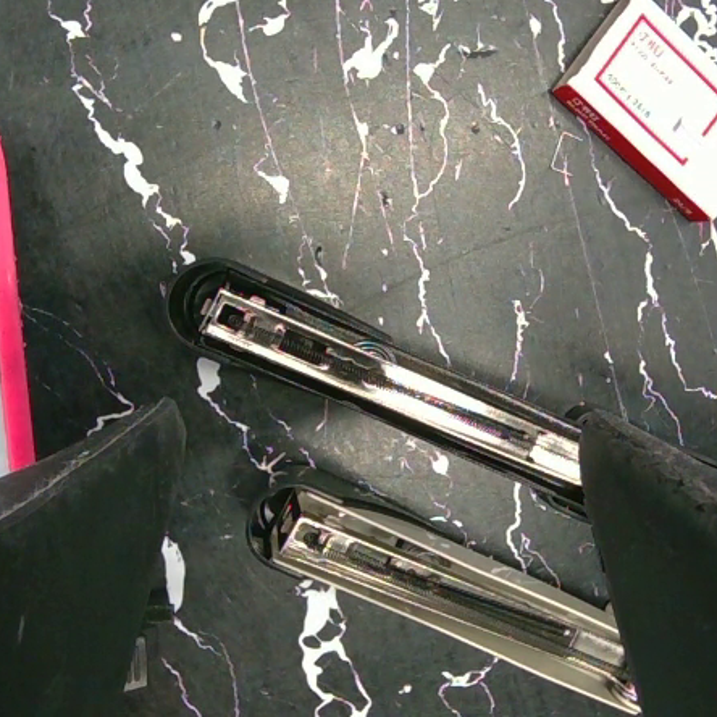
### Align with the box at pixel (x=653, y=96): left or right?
Right

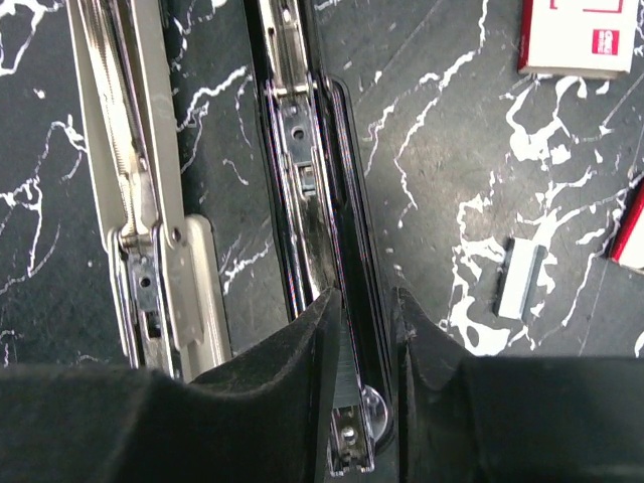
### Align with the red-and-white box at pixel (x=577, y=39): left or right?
Right

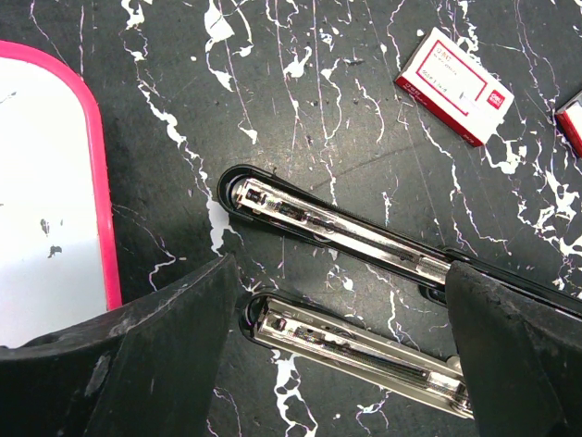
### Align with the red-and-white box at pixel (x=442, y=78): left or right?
Right

